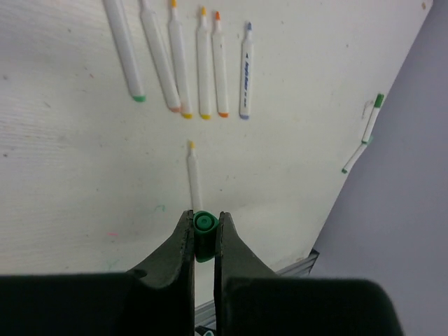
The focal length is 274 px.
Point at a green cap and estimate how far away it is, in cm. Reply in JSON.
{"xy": [204, 238], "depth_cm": 13.0}
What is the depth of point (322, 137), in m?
0.53
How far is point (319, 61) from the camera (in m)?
0.42
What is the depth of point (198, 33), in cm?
26.5
